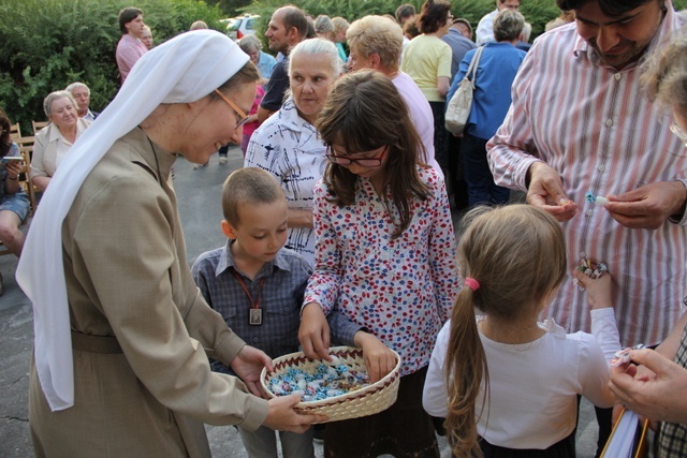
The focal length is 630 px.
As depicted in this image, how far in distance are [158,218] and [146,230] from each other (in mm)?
58

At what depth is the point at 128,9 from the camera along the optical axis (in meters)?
8.92

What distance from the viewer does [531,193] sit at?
2.19 metres

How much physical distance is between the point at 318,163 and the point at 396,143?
87 centimetres

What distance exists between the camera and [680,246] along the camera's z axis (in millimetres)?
2088

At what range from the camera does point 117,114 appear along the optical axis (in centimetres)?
176

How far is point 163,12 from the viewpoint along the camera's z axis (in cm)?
1182

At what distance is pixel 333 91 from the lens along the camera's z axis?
233 centimetres

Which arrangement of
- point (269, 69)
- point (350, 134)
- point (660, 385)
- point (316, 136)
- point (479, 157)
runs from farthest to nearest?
point (269, 69) > point (479, 157) > point (316, 136) > point (350, 134) > point (660, 385)

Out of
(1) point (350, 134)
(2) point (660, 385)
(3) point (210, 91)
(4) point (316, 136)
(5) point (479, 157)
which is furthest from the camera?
(5) point (479, 157)

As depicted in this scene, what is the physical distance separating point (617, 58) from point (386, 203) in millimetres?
908

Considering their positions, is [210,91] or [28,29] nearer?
[210,91]

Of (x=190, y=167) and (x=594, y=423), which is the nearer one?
(x=594, y=423)

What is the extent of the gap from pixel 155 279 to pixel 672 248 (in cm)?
165

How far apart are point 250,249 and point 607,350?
134cm

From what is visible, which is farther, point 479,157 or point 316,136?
point 479,157

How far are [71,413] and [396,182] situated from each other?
130cm

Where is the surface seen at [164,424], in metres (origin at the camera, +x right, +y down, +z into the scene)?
(-0.55, 0.61, 1.95)

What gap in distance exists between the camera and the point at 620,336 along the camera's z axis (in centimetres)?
224

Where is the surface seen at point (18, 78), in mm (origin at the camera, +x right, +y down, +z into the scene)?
(-5094, -2358, 9867)

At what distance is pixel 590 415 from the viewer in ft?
11.6

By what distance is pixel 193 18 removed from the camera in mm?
12562

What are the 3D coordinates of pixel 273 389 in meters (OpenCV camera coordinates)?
(-0.25, 0.57, 2.21)
